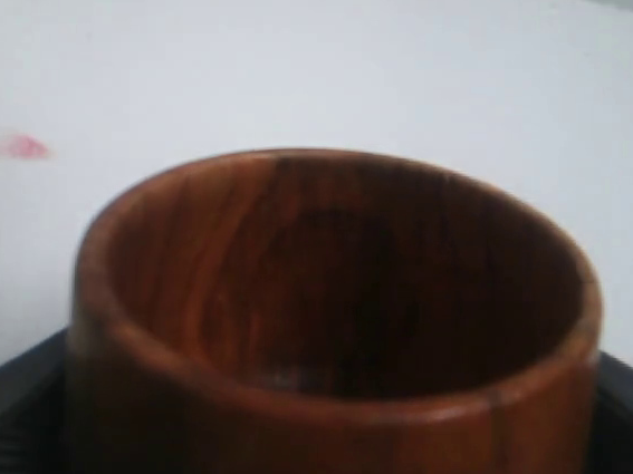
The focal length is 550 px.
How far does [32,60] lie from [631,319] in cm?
26.3

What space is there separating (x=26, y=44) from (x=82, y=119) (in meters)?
0.062

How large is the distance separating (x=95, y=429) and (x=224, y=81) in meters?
0.208

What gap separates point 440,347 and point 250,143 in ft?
0.451

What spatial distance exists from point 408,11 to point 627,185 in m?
0.165

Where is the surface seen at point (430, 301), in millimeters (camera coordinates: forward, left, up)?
(120, -25, -14)

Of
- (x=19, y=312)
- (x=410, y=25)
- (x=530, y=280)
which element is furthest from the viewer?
(x=410, y=25)

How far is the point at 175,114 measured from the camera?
0.768 feet

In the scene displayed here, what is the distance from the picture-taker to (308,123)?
24.5cm

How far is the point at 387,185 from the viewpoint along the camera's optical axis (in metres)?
0.118

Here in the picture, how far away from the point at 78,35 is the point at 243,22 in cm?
8.5

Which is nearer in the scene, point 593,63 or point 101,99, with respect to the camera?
point 101,99

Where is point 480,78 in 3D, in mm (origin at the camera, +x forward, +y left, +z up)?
(295, -88, 85)

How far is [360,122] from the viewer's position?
25.2 centimetres

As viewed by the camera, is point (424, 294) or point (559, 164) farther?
point (559, 164)

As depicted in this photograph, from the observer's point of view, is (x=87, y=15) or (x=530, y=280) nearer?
(x=530, y=280)

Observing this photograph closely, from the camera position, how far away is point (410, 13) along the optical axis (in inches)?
13.11

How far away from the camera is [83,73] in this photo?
24.2 centimetres

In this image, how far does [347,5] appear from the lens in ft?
1.076

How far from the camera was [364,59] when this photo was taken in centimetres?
28.9

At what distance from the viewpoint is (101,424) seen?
0.233 ft

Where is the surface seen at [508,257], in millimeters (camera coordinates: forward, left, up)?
(105, -36, -4)

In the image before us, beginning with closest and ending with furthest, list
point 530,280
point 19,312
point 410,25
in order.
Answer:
point 530,280
point 19,312
point 410,25
